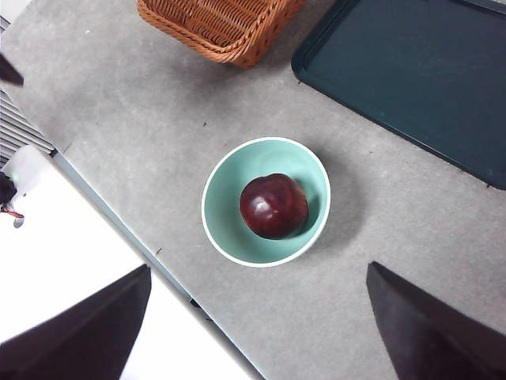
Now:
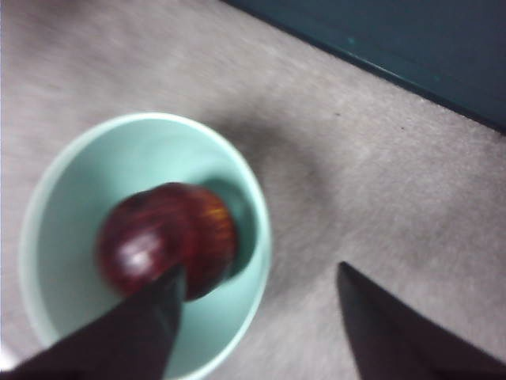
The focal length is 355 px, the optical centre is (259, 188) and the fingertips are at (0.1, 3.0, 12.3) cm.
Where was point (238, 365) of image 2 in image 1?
[300, 283]
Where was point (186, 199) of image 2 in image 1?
[287, 181]
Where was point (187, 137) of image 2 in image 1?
[289, 152]
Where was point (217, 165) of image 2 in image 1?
[301, 171]
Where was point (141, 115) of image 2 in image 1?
[264, 138]
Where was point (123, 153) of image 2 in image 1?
[251, 159]
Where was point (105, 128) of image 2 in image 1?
[242, 145]
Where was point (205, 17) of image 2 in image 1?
[299, 94]
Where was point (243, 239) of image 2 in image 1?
[311, 212]
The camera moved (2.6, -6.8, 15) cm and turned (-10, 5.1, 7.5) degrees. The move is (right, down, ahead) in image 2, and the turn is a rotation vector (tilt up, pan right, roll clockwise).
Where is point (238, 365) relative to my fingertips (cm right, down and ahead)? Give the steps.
In image 1: (300, 283)
Lens distortion: small
With the camera's turn undone = (300, 283) rotated by (10, -5.1, -7.5) degrees = (275, 215)
Parallax in y = 215 - 365 = -150 px
Pixels from centre = 215 - 188 = 27 px
Depth = (focal length × move down - pixels from centre × move ahead) / parallax = (355 × (-6.8) - 27 × 15) / (-150) = (-2414 - 405) / (-150) = -2819 / (-150) = 18.8 cm
Right of the camera = (x - centre x) × depth / focal length = (238 - 259) × 18.8 / 355 = -1.1 cm
Down from the camera = (y - centre y) × depth / focal length = (365 - 188) × 18.8 / 355 = 9.4 cm
From the fingertips = (right, down, depth) - fingertips = (-1.1, 9.4, 18.8) - (0.1, 3.0, 12.3) = (-1.2, 6.4, 6.5) cm
If I closed now, would that point be between the fingertips? no
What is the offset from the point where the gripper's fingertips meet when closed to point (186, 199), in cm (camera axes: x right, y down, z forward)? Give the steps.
In image 1: (287, 181)
Lens distortion: small
With the camera's turn undone = (287, 181) rotated by (10, -5.1, -7.5) degrees = (250, 117)
Parallax in y = 117 - 199 = -82 px
Pixels from centre = 117 - 188 = -71 px
Depth = (focal length × move down - pixels from centre × move ahead) / parallax = (355 × (-6.8) - (-71) × 15) / (-82) = (-2414 - (-1065)) / (-82) = -1349 / (-82) = 16.5 cm
Right of the camera = (x - centre x) × depth / focal length = (186 - 259) × 16.5 / 355 = -3.4 cm
Down from the camera = (y - centre y) × depth / focal length = (199 - 188) × 16.5 / 355 = 0.5 cm
From the fingertips = (right, down, depth) - fingertips = (-3.4, 0.5, 16.5) - (0.1, 3.0, 12.3) = (-3.5, -2.5, 4.2) cm
If I closed now, would that point be between the fingertips? no
